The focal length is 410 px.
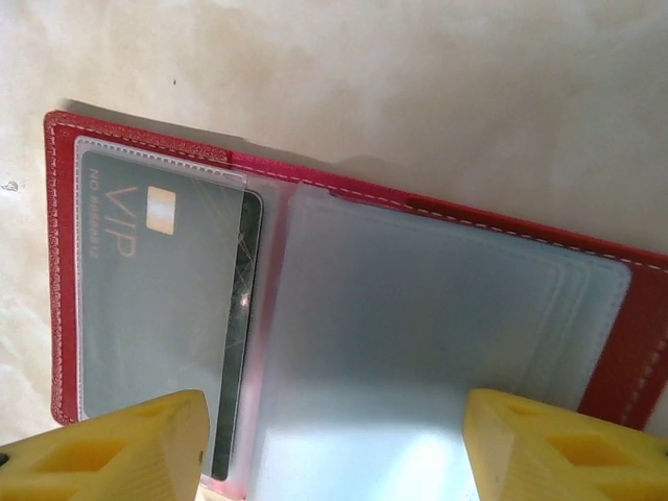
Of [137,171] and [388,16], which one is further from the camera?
[137,171]

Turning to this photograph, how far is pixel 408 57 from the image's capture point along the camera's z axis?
0.083 metres

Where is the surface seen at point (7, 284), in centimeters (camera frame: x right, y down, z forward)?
(-11.6, 1.0, 14.4)

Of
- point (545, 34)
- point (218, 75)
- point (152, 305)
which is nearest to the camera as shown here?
point (545, 34)

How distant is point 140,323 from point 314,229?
2.49 inches

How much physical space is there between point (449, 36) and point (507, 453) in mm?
79

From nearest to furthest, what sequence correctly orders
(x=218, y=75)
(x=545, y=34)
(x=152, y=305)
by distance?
1. (x=545, y=34)
2. (x=218, y=75)
3. (x=152, y=305)

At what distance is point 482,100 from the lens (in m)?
0.080

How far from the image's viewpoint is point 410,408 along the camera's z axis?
0.332ft

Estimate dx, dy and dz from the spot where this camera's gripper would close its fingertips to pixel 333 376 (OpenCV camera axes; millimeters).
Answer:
(-1, -4, 11)

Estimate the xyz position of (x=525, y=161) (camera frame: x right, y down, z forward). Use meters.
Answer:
(0.038, -0.019, 0.081)

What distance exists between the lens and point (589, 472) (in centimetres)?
5.9

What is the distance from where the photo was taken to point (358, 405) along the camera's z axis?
10.5cm

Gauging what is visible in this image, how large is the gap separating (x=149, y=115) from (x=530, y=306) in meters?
0.103

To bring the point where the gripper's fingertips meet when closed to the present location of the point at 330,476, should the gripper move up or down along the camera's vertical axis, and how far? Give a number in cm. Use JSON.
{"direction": "down", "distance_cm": 2.6}

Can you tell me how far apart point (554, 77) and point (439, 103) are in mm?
21

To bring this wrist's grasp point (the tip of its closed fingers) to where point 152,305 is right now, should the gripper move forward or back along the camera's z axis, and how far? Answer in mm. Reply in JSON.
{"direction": "forward", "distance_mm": 24}

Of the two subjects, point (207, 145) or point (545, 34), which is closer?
point (545, 34)

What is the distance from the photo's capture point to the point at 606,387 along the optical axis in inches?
3.44

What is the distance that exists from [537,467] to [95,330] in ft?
0.409

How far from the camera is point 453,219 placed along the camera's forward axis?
0.286ft

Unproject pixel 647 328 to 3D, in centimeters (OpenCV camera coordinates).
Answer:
(6.3, 1.5, 8.2)

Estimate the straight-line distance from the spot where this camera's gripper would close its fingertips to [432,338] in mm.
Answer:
27

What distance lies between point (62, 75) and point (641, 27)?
0.441 feet

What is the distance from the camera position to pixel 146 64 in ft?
0.336

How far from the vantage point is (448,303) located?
9.2 cm

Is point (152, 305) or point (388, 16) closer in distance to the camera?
point (388, 16)
